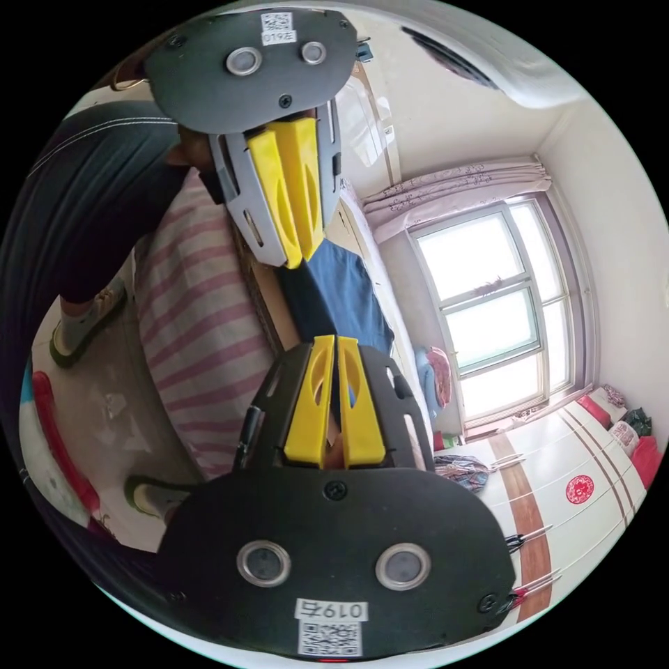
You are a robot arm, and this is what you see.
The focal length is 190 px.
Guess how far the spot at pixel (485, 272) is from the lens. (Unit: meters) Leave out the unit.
2.02
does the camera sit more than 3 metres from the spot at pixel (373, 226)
no
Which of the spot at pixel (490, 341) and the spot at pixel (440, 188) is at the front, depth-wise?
spot at pixel (440, 188)
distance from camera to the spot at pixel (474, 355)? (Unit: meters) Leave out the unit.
2.37
